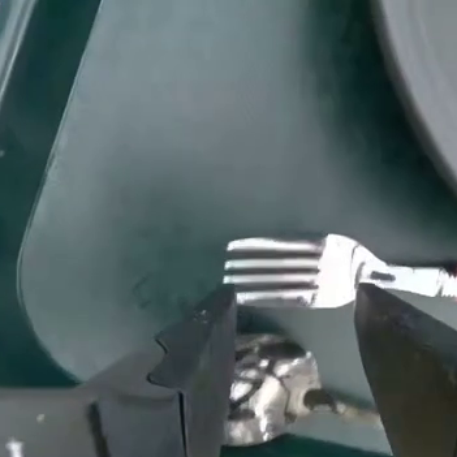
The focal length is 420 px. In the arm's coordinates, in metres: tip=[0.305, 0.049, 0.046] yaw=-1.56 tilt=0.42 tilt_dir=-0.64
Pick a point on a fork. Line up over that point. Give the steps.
Fork: at (410, 279)
Where the gripper would land: (256, 286)
Offset right in the picture ≈ 0.063 m
Offset up in the picture ≈ 0.000 m
Picture right, in the arm's axes = (cos(yaw), sin(yaw)) = (cos(-1.56), sin(-1.56)) = (0.011, -1.000)
Picture up, in the arm's axes = (-sin(yaw), cos(yaw)) = (1.000, 0.011)
Move = offset right × picture right + offset up × picture up = 0.063 × (0.011, -1.000) + 0.000 × (1.000, 0.011) = (0.001, -0.063) m
Goal = tip + move = (0.305, 0.049) + (0.001, -0.063) = (0.306, -0.014) m
Length of the move = √(0.001² + (-0.063)²) = 0.063 m
Lined up already (within 0.02 m)? 0.063 ≥ 0.02, so no
